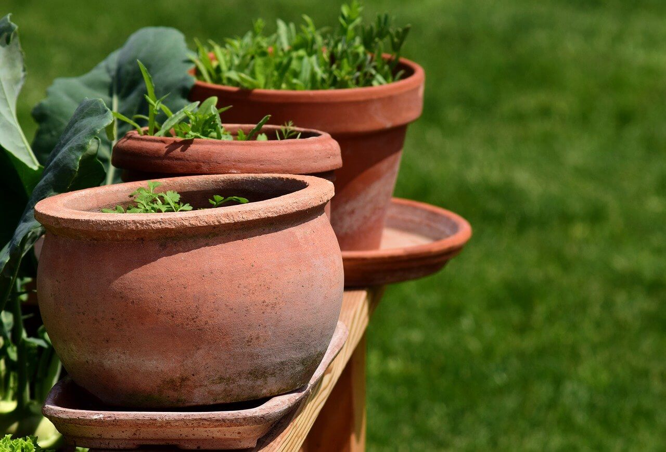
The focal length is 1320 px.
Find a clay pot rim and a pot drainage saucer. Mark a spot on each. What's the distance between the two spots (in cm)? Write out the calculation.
Clay pot rim: pixel (178, 221), depth ≈ 80.8 cm
Pot drainage saucer: pixel (408, 245), depth ≈ 127.4 cm
Gap in the image plane ≈ 16.9 cm
Depth gap = 127.4 - 80.8 = 46.6 cm
Straight-line distance = sqrt(gap in the image plane^2 + depth gap^2) = sqrt(16.9^2 + 46.6^2) = 49.6 cm
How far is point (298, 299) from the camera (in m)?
0.848
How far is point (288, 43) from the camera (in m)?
1.261
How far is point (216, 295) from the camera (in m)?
0.820
